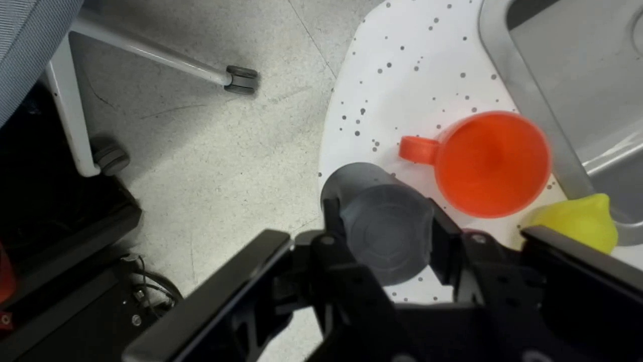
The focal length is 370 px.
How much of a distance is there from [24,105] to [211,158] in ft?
1.227

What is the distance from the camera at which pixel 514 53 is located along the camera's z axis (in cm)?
21.2

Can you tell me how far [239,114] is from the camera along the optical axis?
0.820m

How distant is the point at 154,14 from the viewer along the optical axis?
79.4cm

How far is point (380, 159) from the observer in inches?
9.51

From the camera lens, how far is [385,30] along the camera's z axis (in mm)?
222

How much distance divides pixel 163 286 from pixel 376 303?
98.8cm

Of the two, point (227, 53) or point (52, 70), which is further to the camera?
point (227, 53)

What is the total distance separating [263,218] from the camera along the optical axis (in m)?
0.874

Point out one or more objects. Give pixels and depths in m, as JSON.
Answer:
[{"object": "yellow lemon", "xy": [578, 221], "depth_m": 0.200}, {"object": "grey cylinder", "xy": [387, 231], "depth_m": 0.151}, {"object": "red cup", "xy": [492, 164], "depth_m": 0.211}, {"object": "chair", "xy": [241, 80], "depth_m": 0.747}, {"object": "counter", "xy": [397, 65], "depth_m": 0.226}]

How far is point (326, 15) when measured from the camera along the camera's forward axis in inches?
29.32

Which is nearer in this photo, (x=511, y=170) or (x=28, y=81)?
(x=511, y=170)

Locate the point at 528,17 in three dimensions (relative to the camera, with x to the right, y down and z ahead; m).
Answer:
(0.148, -0.116, 0.263)

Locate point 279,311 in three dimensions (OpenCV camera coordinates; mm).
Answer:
(-13, 42, 119)

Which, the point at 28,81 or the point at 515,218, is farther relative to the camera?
the point at 28,81

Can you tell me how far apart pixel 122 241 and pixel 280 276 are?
3.200 ft

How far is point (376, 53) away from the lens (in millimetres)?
226

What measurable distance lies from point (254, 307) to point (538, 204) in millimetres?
204
